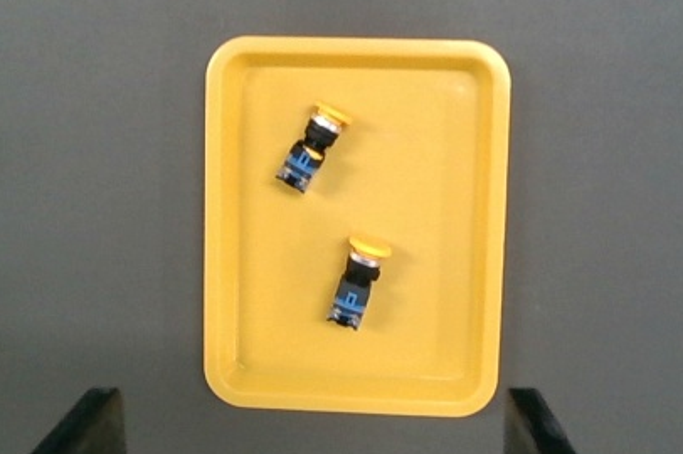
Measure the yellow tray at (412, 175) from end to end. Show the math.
Physical size ~ 33.2 cm
Edge pixels: (346, 410), (360, 39)
Size in the image = sqrt((360 - 346)**2 + (410 - 39)**2) = 371 px
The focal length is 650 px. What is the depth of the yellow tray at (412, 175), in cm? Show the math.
Depth = focal length * physical size / size in the image = 650 * 33.2 / 371 = 58.2 cm
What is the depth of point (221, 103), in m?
0.575
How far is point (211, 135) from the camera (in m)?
0.577
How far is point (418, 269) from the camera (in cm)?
60.4
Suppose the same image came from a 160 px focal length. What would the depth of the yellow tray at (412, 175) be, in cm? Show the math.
Depth = focal length * physical size / size in the image = 160 * 33.2 / 371 = 14.3 cm
